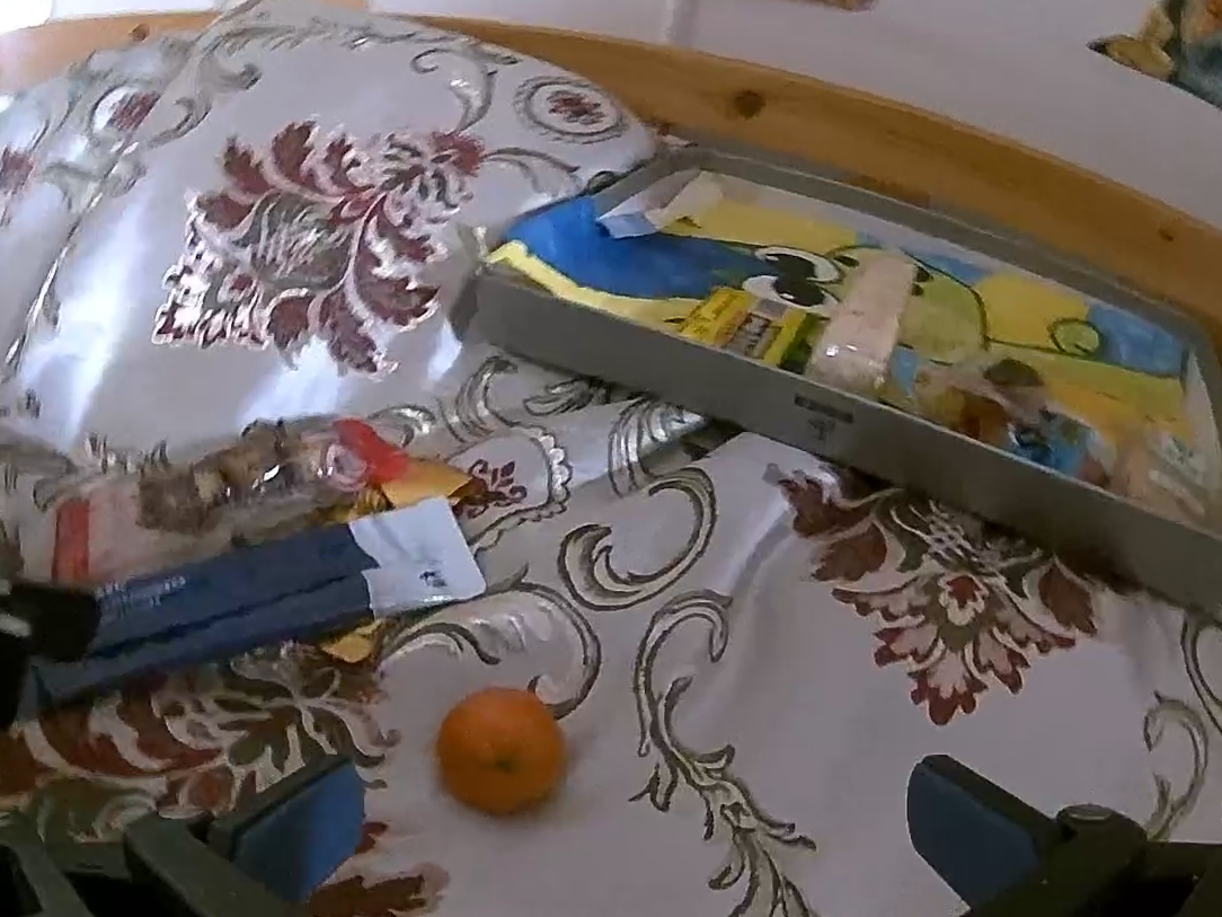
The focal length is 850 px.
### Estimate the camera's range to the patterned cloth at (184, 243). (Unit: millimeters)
I'd say 342 mm.

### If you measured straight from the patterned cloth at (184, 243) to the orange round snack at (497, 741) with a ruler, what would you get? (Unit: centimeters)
My estimate is 29.1 cm.

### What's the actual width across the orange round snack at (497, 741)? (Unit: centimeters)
Something like 3.7 cm.

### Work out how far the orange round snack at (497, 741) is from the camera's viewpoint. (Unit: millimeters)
I'd say 232 mm.

